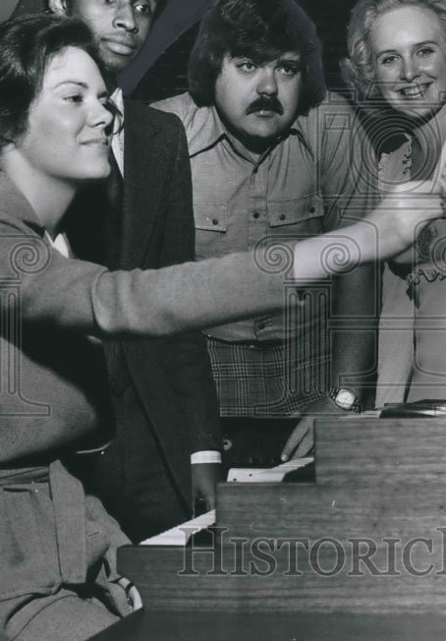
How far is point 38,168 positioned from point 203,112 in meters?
0.45

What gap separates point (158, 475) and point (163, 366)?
0.27 meters

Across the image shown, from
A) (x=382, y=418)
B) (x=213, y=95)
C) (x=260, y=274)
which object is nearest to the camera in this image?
(x=382, y=418)

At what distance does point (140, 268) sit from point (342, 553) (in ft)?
3.50

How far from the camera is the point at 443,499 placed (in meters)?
1.99

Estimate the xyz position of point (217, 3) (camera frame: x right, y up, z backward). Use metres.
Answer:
(-0.01, 0.78, -2.85)

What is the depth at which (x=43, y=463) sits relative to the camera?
2667mm

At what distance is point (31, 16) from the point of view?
112 inches

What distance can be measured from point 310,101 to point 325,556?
4.15ft

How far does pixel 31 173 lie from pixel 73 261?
0.81 ft

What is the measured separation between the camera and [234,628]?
1.96 metres

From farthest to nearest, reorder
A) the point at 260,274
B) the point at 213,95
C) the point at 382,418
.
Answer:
1. the point at 213,95
2. the point at 260,274
3. the point at 382,418

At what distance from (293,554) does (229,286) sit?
59cm

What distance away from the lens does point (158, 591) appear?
2.05 m

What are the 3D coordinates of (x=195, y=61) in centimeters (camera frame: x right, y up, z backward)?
(-7, 64, -289)

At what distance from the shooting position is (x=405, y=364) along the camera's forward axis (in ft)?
9.12

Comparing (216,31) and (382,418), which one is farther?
(216,31)

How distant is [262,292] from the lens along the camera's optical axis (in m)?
2.46

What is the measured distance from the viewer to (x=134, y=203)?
2867 mm

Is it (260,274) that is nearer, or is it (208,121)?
(260,274)

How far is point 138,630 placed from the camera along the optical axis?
1.96 m

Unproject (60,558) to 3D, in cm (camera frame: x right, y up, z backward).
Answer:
(-36, -52, -260)
